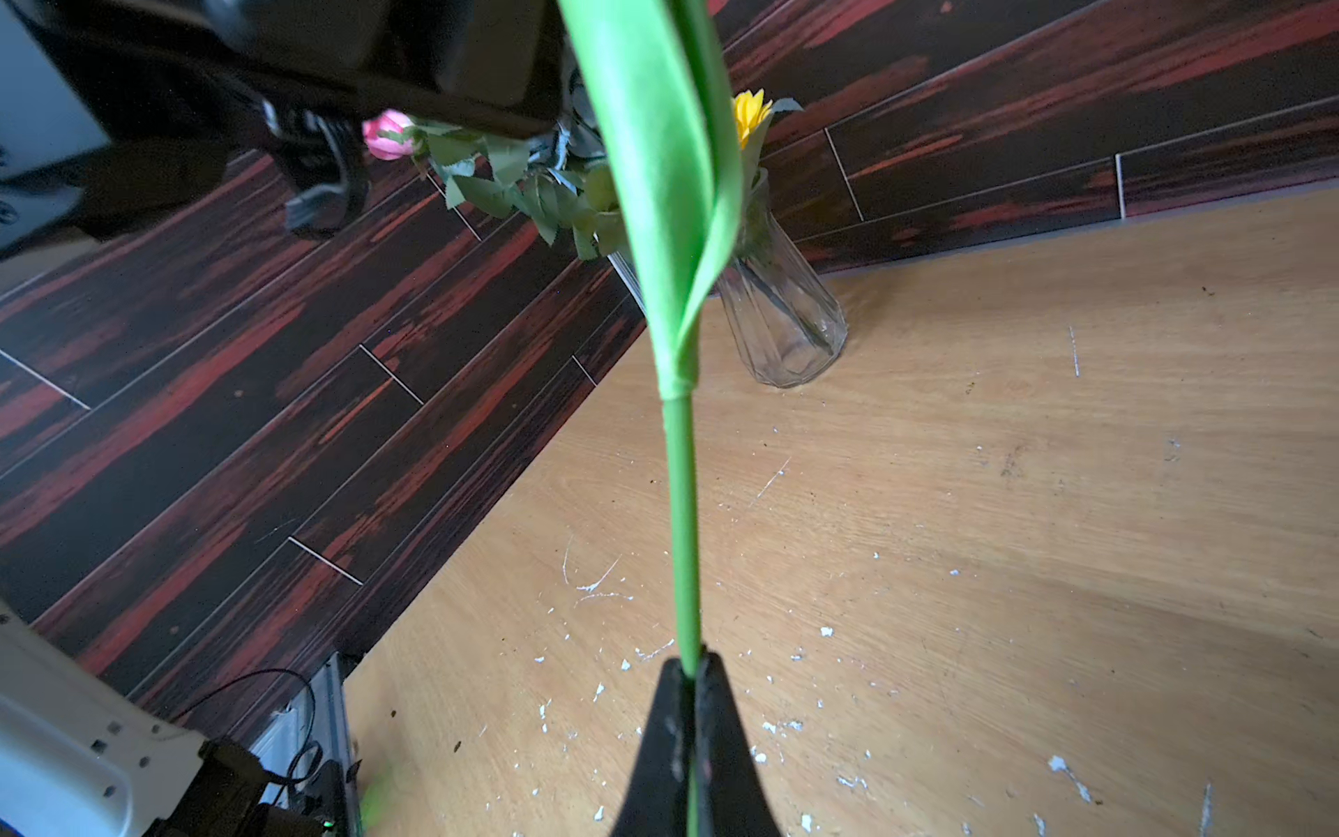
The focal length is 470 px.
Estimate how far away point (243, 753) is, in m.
0.36
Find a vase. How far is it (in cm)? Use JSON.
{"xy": [788, 321], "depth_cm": 45.0}
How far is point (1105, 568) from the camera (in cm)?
23.7
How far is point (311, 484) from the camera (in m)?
0.62
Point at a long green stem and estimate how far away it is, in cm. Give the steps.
Pixel: (676, 408)
Edges: (677, 398), (692, 680)
Size in the image = sqrt((692 - 677)**2 + (680 - 398)**2) = 282 px
Physical size ~ 4.8 cm
Depth = focal length * physical size / size in the image = 470 * 4.8 / 282 = 8.0 cm
